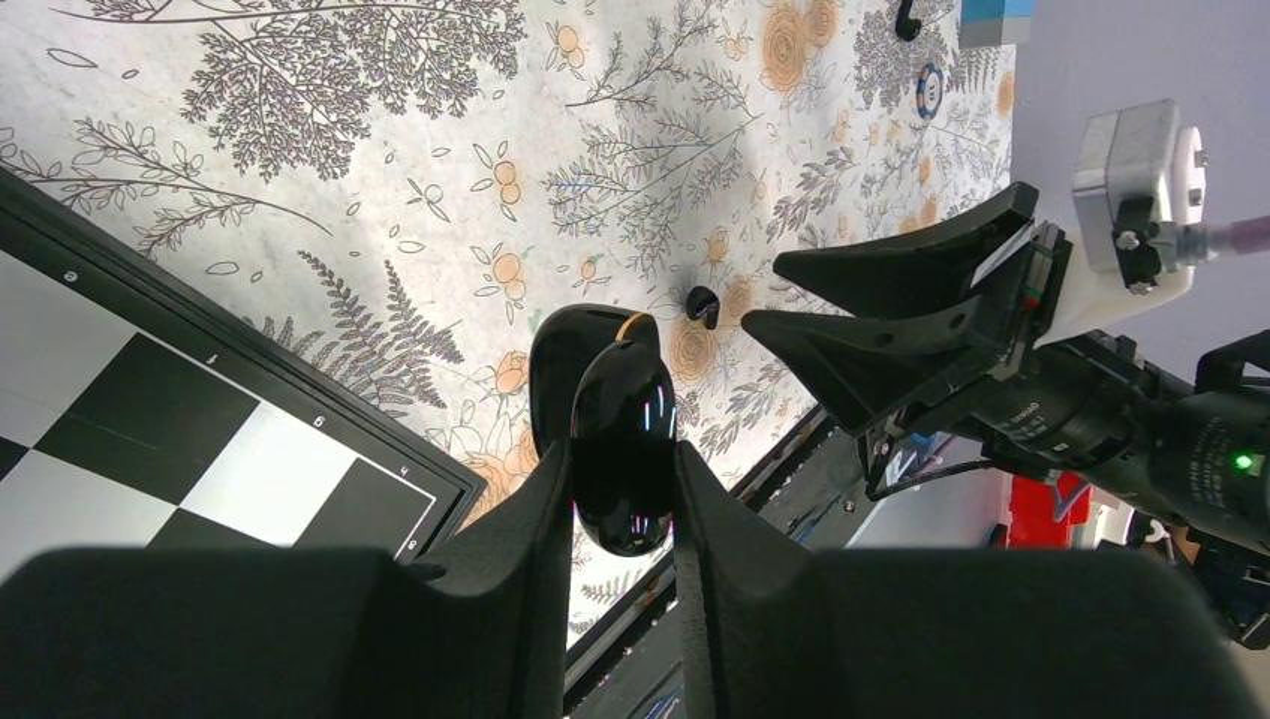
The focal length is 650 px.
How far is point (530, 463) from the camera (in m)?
0.290
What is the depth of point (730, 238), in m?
0.355
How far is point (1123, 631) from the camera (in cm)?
3.2
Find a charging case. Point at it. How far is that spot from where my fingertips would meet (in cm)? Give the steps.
Where the fingertips would meet: pixel (628, 447), depth ≈ 14.9 cm
Charging case: pixel (617, 396), depth ≈ 13.1 cm
Forward = object depth − fingertip depth = 13.1 − 14.9 = -1.8 cm
Right of the fingertips ≈ -0.2 cm
Down from the fingertips ≈ -1.3 cm
Distance = √(forward² + right² + down²) = √((-1.8)² + (-0.2)² + (-1.3)²) = 2.2 cm
